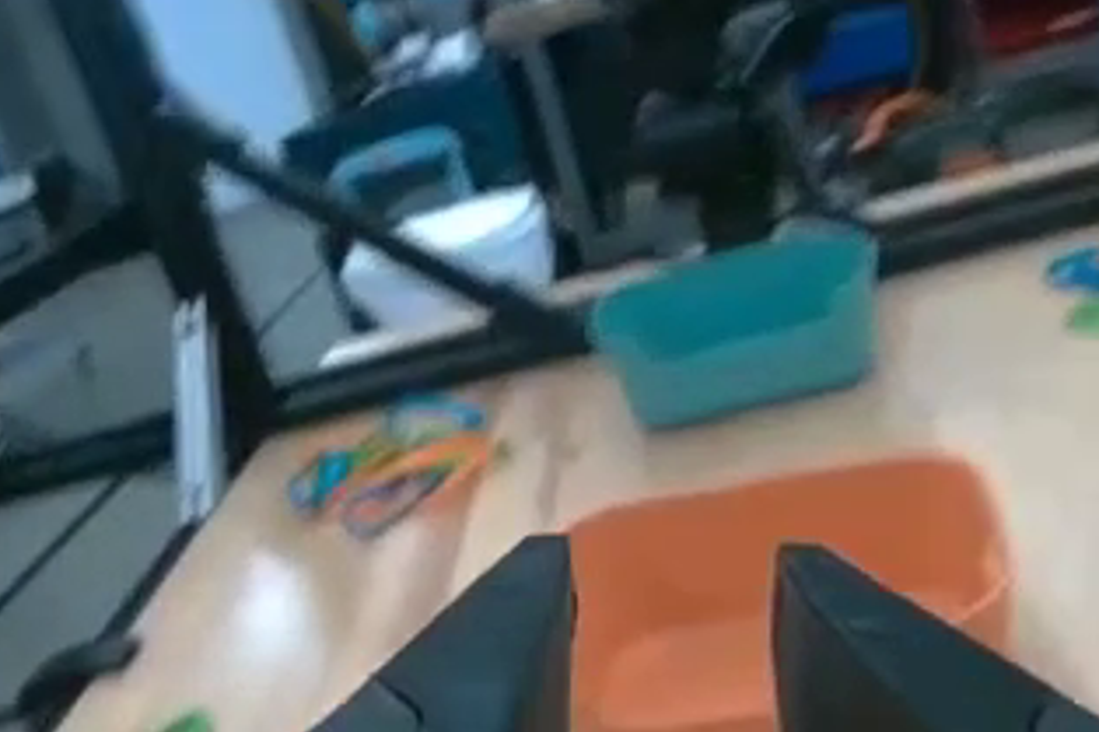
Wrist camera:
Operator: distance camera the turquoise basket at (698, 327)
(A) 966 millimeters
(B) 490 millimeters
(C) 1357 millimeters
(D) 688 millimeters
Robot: D
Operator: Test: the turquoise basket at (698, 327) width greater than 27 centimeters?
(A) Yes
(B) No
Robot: B
